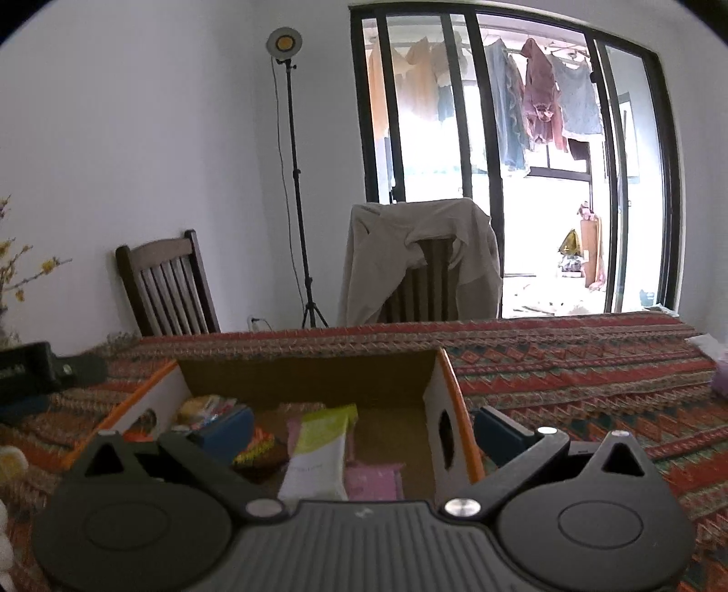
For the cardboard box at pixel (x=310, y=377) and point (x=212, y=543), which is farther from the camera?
the cardboard box at pixel (x=310, y=377)

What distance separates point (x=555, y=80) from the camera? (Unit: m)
around 1.831 m

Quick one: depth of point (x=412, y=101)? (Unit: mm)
around 1756 mm

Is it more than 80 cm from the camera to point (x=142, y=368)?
no

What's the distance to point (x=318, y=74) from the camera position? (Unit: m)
around 1.531 m

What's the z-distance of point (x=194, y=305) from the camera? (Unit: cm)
around 108.4 cm

